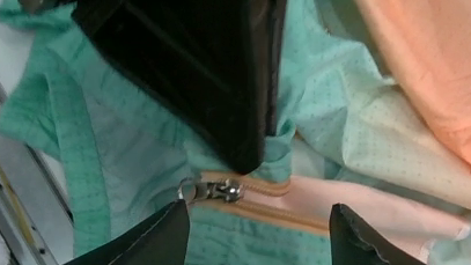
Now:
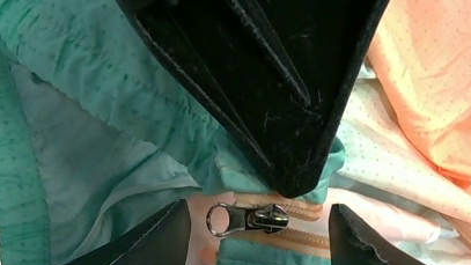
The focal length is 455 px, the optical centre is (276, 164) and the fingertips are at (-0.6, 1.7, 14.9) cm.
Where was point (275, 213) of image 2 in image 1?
[231, 185]
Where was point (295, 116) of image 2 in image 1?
[227, 106]
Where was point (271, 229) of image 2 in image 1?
[227, 198]
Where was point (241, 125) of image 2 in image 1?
[191, 115]
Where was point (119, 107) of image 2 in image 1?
[136, 113]
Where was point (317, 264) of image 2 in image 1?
[270, 231]
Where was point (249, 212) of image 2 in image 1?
[210, 185]
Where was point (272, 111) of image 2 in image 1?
[210, 103]
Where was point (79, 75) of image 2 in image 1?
[113, 93]
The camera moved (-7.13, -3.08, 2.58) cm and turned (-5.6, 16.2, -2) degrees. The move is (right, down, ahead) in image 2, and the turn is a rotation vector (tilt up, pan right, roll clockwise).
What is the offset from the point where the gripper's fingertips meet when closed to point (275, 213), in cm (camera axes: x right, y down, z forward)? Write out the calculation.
Same point in image 1: (231, 185)
Lens distortion: small
Corrected for the turn = (231, 185) rotated by (5.6, -16.2, 2) degrees = (93, 136)
Shift in x = 93 - 275 = -182 px
Pixels from centre = 93 - 276 = -183 px
Depth = (focal length · move right - pixels from centre · move ahead) / shift = (455 · (-7.13) - (-183) · 2.58) / (-182) = (-3244.15 - (-472.14)) / (-182) = -2772.01 / (-182) = 15.2 cm
Right of the camera = (x - centre x) · depth / focal length = (275 - 276) · 15.2 / 455 = 0.0 cm
Down from the camera = (y - centre y) · depth / focal length = (213 - 164) · 15.2 / 455 = 1.6 cm
From the fingertips = (right, down, depth) - fingertips = (0.0, 1.6, 15.2) - (-0.6, 1.7, 14.9) = (0.6, -0.1, 0.3) cm
Between the fingers? yes
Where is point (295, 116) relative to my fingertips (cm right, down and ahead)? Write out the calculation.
Same point in image 1: (227, 106)
Lens distortion: small
Corrected for the turn = (227, 106) rotated by (5.6, -16.2, 2) degrees = (90, 49)
Shift in x = 90 - 295 = -205 px
Pixels from centre = 90 - 276 = -186 px
Depth = (focal length · move right - pixels from centre · move ahead) / shift = (455 · (-7.13) - (-186) · 2.58) / (-205) = (-3244.15 - (-479.88)) / (-205) = -2764.27 / (-205) = 13.5 cm
Right of the camera = (x - centre x) · depth / focal length = (295 - 276) · 13.5 / 455 = 0.6 cm
Down from the camera = (y - centre y) · depth / focal length = (116 - 164) · 13.5 / 455 = -1.4 cm
From the fingertips = (right, down, depth) - fingertips = (0.6, -1.4, 13.5) - (-0.6, 1.7, 14.9) = (1.2, -3.1, -1.4) cm
Between the fingers? no
